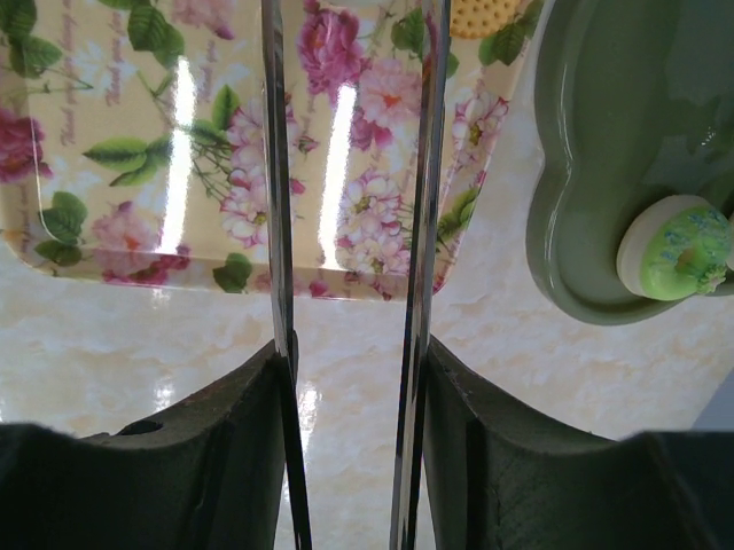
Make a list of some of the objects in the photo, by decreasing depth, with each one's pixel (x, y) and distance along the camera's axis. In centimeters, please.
- green frosted donut: [679, 248]; 26.3 cm
- dark green tray: [634, 99]; 24.1 cm
- floral tray: [132, 152]; 19.5 cm

